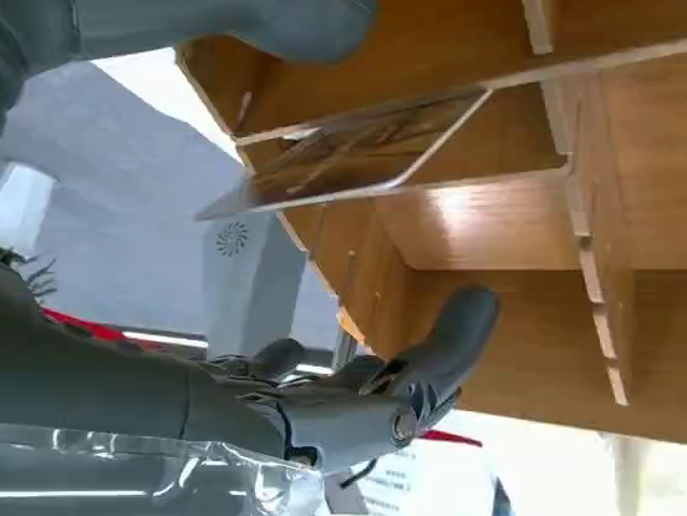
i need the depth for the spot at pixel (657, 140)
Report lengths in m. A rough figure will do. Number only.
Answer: 0.16
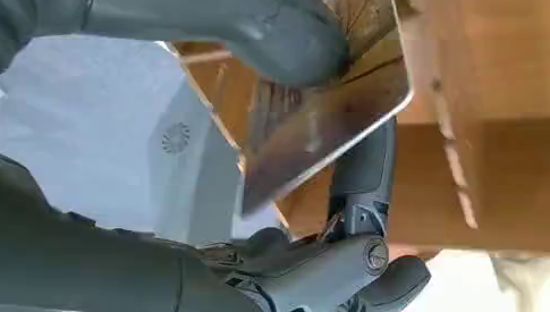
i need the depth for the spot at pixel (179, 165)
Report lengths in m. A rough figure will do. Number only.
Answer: 1.34
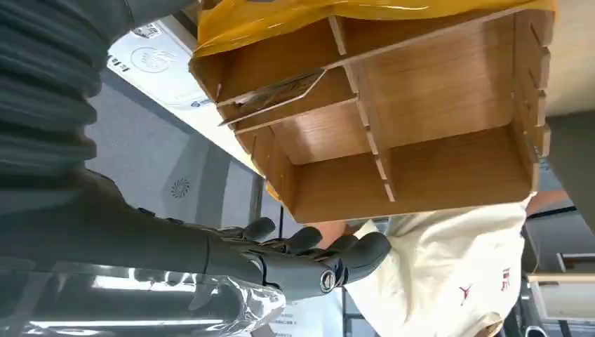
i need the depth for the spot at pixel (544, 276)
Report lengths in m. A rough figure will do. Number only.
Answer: 2.01
